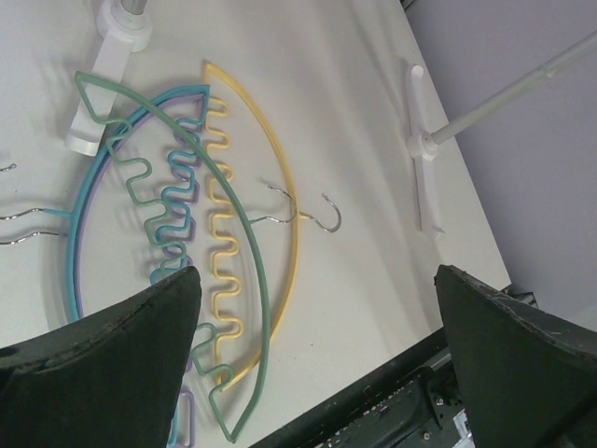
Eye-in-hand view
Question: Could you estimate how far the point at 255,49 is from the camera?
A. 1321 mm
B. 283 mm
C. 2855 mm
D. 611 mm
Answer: D. 611 mm

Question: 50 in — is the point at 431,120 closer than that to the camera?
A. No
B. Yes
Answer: B. Yes

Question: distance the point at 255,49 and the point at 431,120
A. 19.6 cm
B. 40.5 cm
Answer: B. 40.5 cm

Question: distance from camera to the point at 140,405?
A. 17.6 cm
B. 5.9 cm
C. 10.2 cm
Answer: C. 10.2 cm

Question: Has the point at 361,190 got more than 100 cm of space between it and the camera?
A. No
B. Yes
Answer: A. No

